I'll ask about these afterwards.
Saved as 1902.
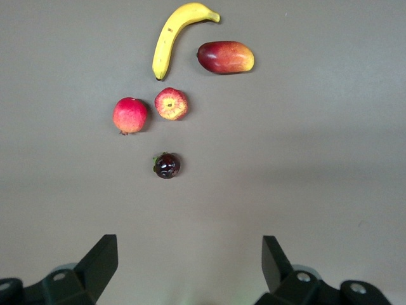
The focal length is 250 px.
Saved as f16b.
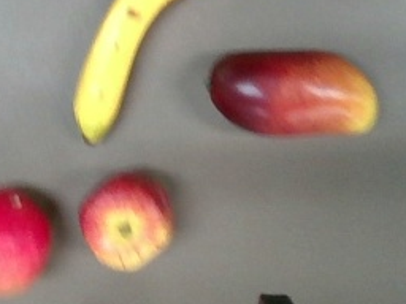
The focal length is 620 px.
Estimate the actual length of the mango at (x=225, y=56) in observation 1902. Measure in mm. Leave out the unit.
120
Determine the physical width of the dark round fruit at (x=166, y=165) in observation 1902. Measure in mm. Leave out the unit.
59
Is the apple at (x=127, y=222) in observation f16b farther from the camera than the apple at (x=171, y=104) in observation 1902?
no
